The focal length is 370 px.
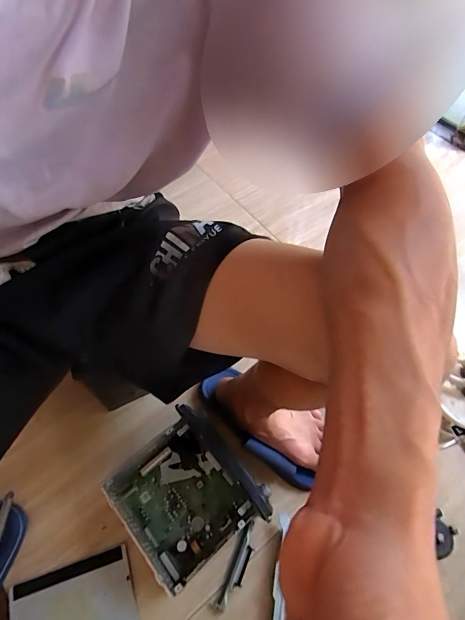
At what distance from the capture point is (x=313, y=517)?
0.170 m

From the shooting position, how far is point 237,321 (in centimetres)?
36.6

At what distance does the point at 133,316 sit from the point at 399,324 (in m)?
0.310

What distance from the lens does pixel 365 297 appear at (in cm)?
22.0

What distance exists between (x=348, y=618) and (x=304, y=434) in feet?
1.703

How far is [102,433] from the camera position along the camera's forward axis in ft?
2.216

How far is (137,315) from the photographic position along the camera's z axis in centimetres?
43.1

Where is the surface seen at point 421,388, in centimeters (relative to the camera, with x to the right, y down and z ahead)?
(9.5, 3.9, 18.4)

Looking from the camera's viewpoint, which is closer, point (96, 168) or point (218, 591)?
point (96, 168)

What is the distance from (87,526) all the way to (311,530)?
1.910ft

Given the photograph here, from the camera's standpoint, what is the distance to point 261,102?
0.389m

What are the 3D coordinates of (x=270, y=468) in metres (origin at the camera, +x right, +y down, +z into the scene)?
(0.068, 0.282, 0.655)

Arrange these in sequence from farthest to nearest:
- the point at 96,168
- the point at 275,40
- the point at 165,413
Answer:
the point at 165,413
the point at 275,40
the point at 96,168

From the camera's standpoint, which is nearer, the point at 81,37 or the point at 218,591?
the point at 81,37

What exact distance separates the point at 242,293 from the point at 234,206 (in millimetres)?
679

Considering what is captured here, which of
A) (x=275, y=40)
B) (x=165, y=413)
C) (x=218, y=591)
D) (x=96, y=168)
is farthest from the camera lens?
(x=165, y=413)

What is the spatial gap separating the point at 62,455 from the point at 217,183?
734mm

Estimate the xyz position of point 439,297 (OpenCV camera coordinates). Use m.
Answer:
(0.123, -0.007, 0.219)

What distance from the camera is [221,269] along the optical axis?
358 mm

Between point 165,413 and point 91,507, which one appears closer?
point 91,507

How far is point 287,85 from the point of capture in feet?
1.235

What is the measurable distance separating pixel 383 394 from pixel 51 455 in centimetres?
64.9

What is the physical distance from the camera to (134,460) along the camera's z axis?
23.17 inches
